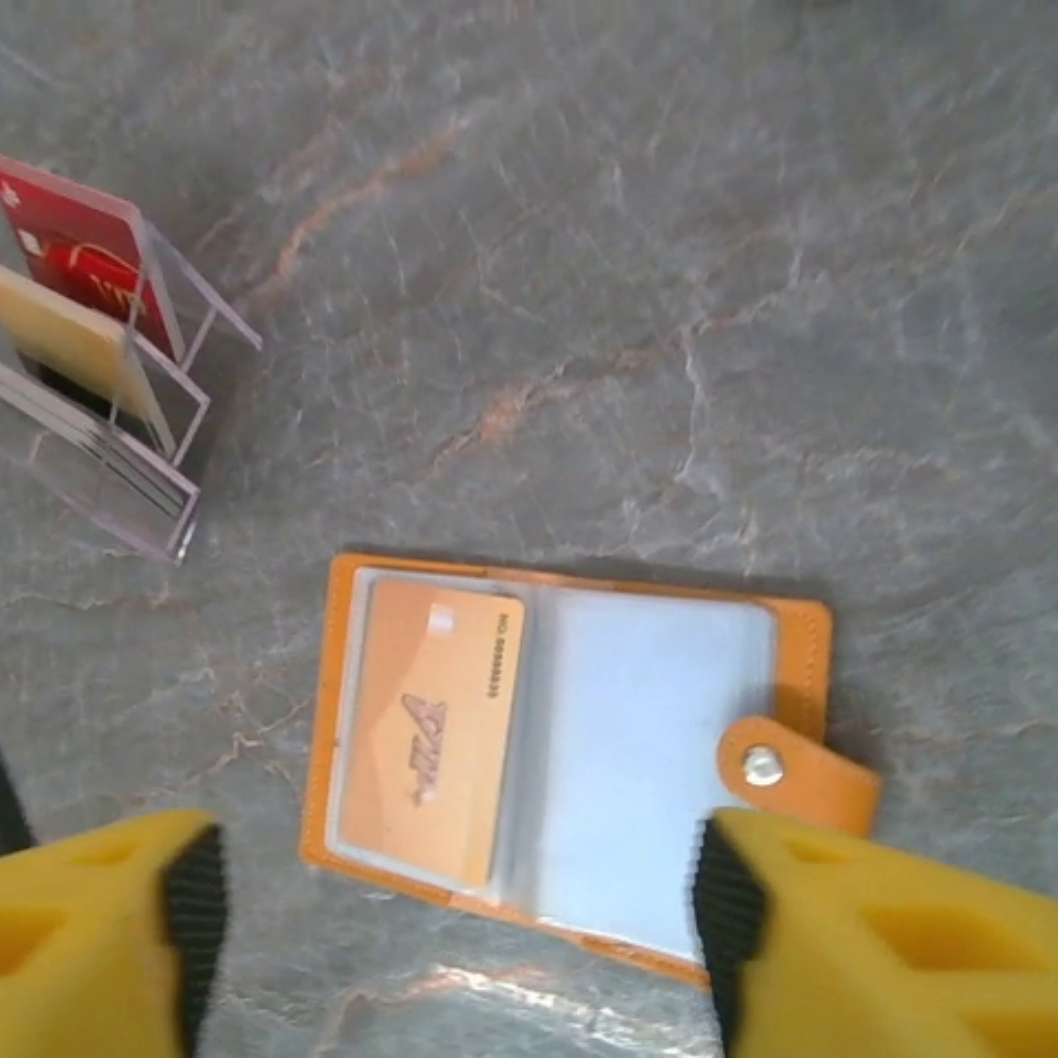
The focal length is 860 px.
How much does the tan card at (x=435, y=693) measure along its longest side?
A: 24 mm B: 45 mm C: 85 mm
C

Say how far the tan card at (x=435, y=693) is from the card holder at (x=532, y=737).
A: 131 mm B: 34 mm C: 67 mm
B

